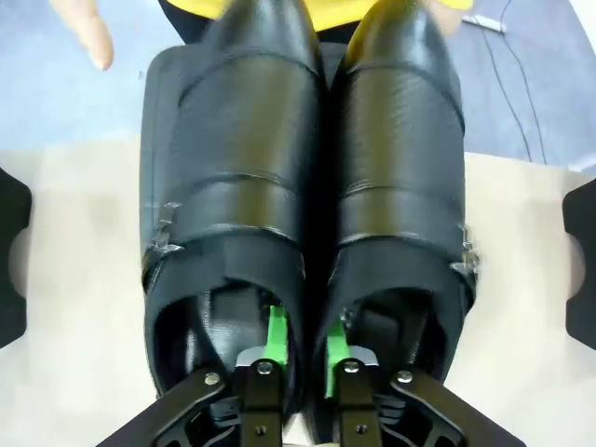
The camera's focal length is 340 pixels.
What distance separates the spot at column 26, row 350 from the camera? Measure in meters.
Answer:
0.279m
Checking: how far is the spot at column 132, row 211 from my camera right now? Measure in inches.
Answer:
11.8in
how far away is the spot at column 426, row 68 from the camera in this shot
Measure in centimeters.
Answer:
12.9cm
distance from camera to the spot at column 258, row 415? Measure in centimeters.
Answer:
7.9cm
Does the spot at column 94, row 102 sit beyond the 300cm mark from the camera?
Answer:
No
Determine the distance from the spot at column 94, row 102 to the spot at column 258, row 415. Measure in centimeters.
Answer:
154.8cm
